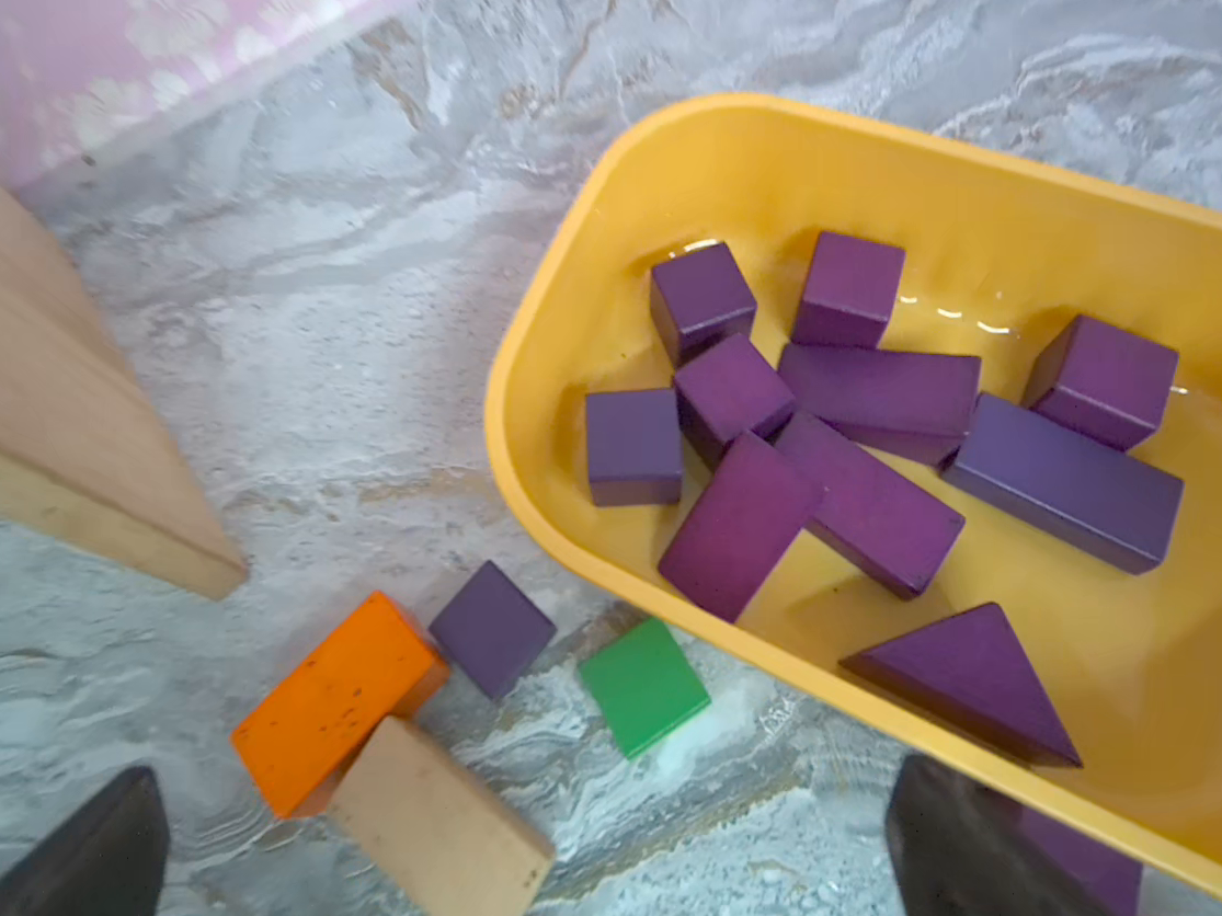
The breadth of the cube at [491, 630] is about 3.2 centimetres.
